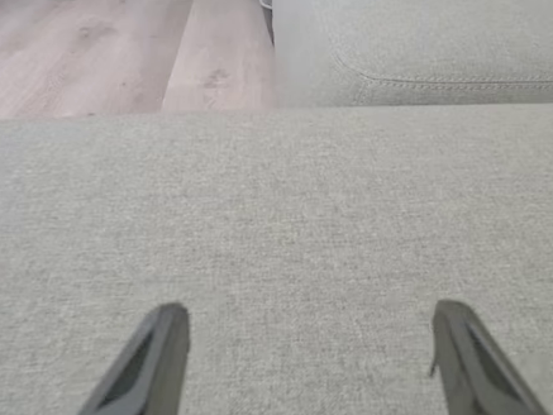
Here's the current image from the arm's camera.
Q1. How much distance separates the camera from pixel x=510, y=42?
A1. 23.3 inches

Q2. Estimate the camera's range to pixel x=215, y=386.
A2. 7.0 inches

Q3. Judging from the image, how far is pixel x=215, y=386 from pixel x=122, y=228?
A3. 3.8 inches

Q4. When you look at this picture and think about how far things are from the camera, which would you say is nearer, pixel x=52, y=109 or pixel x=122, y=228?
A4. pixel x=122, y=228

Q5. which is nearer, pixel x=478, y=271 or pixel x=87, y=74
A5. pixel x=478, y=271

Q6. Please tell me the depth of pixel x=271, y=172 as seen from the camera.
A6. 11.5 inches

